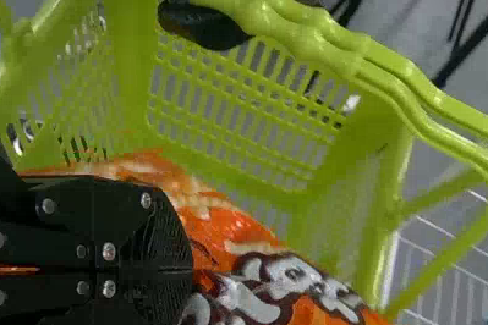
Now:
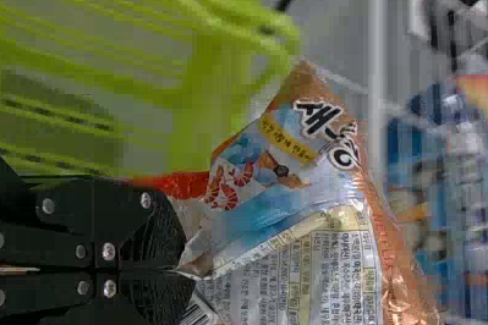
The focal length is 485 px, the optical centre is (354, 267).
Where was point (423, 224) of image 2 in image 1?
out of view
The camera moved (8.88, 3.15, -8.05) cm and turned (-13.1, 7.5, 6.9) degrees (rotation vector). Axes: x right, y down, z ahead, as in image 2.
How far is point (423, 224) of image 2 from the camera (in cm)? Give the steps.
Match in image 1: out of view, so can't triangulate
Depth ≈ 49.4 cm
